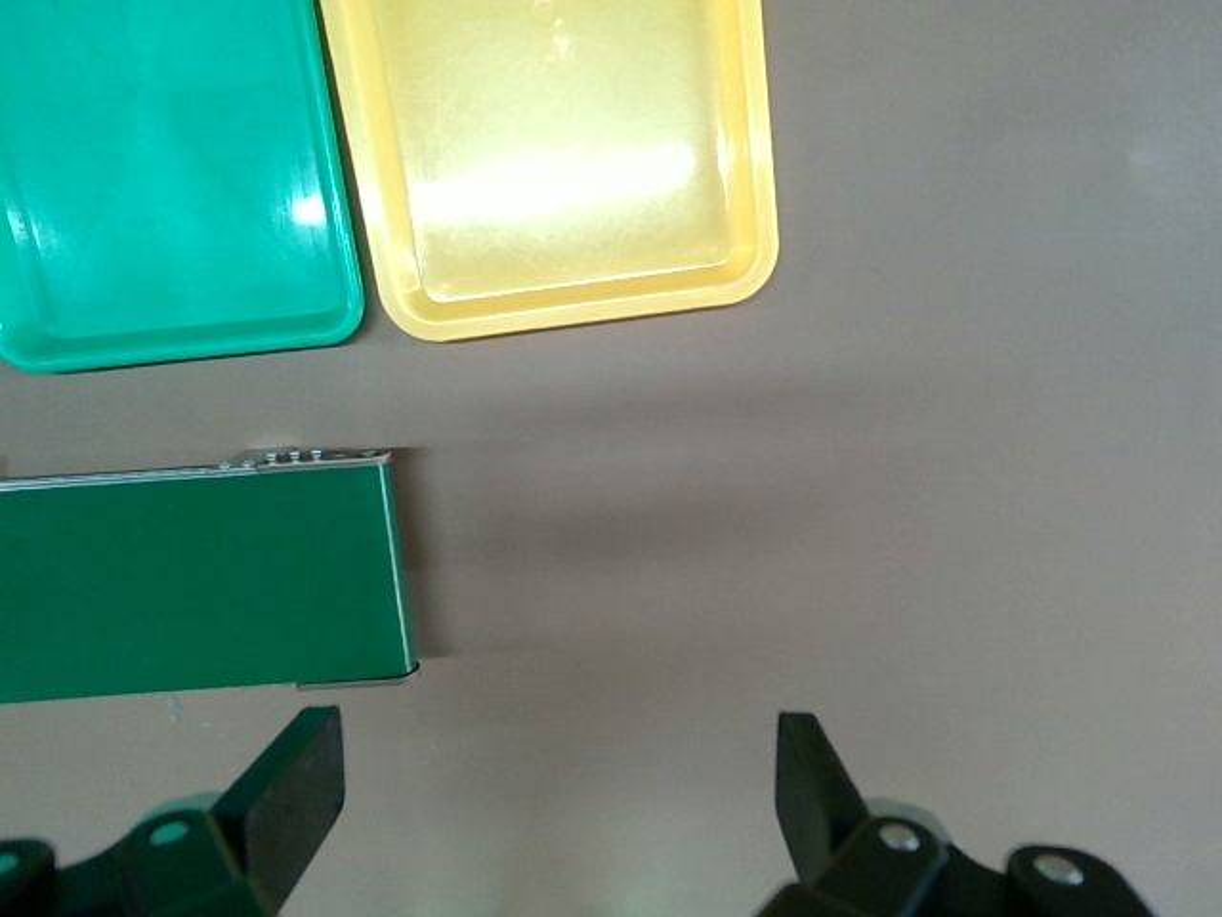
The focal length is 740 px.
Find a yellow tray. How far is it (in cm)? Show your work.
Position in the image: (575, 161)
Edge pixels: (354, 173), (773, 140)
Span in the image = √((773 - 354)² + (173 - 140)²) = 420 px
Real span ≈ 26.7 cm
Depth = focal length × real span / span in the image = 740 × 26.7 / 420 = 47.0 cm
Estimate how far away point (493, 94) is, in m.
0.48
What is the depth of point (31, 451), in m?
0.53
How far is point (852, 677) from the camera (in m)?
0.59
